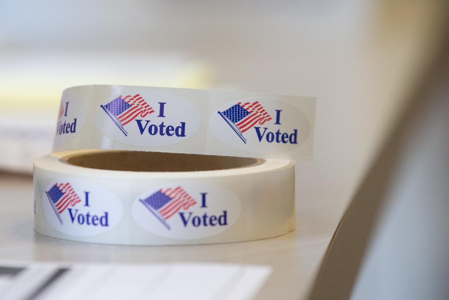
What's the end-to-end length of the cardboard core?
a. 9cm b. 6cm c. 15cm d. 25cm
a. 9cm
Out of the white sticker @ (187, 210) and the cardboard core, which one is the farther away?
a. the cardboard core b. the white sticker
a. the cardboard core
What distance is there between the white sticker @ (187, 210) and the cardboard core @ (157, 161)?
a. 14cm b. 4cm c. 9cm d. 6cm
c. 9cm
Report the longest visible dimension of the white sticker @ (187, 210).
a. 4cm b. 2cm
a. 4cm
